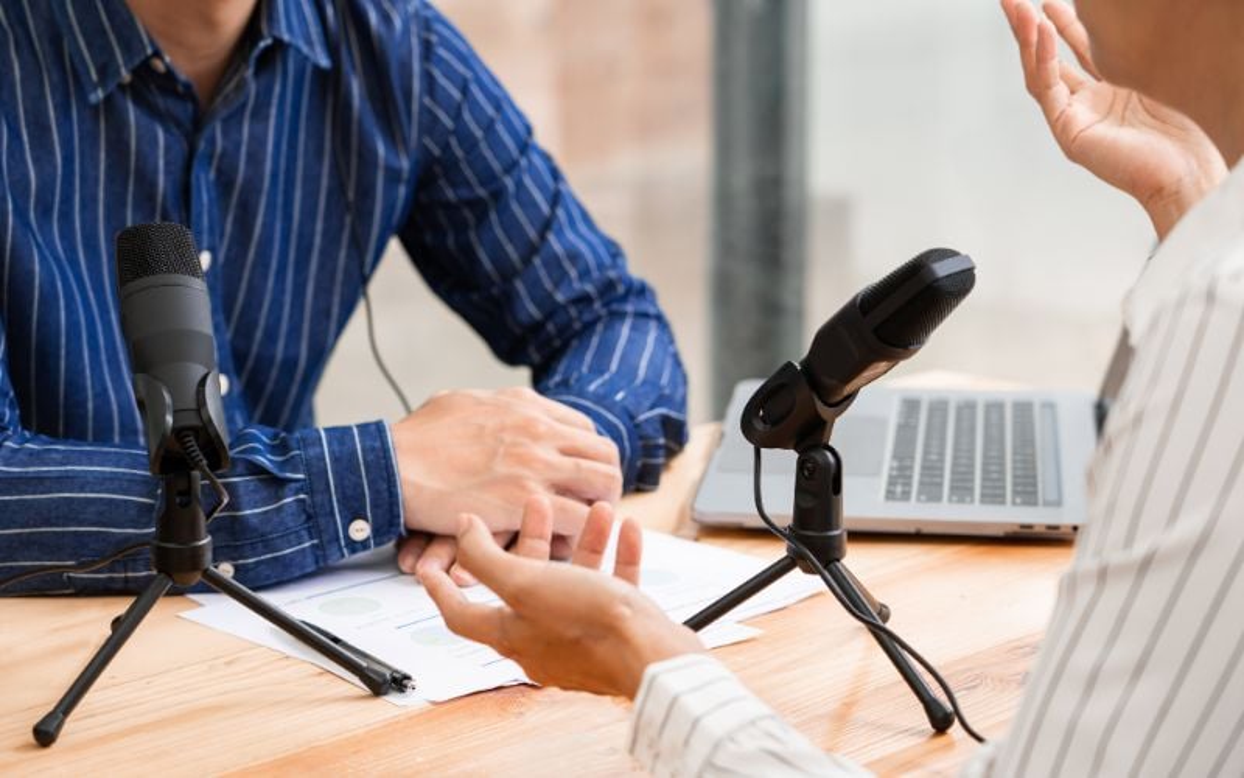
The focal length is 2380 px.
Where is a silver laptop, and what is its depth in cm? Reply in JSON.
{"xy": [932, 462], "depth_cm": 188.8}
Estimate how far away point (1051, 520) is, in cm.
176.4
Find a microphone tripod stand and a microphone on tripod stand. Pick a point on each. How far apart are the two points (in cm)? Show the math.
Microphone tripod stand: pixel (187, 571), depth ≈ 145.8 cm
Microphone on tripod stand: pixel (184, 456), depth ≈ 143.1 cm
Offset across the image ≈ 7.1 cm
Depth offset = 145.8 − 143.1 = 2.7 cm
Total distance = √(offset across the image² + depth offset²) = √(7.1² + 2.7²) = 7.6 cm
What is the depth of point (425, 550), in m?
1.714
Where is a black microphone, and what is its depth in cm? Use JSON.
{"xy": [170, 347], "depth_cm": 143.1}
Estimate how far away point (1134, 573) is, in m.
1.121
